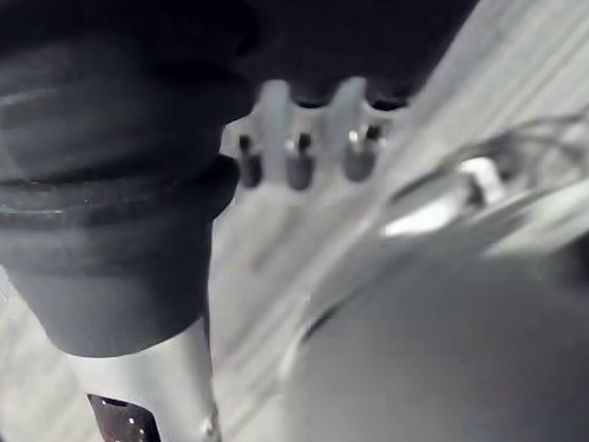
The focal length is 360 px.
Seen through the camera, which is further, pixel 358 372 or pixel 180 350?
pixel 358 372

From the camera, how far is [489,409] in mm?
123

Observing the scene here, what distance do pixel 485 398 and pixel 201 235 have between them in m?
0.12

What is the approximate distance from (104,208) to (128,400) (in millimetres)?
41

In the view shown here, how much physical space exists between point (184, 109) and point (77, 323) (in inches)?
1.62

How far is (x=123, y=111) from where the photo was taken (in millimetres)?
45

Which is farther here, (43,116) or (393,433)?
(393,433)

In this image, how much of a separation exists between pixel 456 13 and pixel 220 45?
0.162 ft

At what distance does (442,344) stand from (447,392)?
0.075ft

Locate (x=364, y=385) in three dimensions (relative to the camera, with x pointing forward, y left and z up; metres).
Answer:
(0.143, -0.029, -0.068)

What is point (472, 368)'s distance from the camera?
0.14m

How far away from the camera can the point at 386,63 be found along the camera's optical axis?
0.262 ft

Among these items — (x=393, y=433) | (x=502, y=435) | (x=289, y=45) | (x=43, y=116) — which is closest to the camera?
(x=43, y=116)

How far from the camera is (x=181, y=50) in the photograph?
48 millimetres

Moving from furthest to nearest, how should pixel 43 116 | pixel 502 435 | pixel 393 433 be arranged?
pixel 502 435 → pixel 393 433 → pixel 43 116

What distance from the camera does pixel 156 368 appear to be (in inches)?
2.71

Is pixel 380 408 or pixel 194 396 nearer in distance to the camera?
pixel 194 396

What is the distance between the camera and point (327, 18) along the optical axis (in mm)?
66

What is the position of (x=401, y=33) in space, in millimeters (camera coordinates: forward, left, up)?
(74, -22, 38)

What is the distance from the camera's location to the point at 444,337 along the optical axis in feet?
0.49

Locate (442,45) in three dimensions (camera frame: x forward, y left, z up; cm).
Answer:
(8.2, -3.3, 4.0)

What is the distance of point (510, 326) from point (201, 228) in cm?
14.7

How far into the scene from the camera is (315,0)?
0.06m
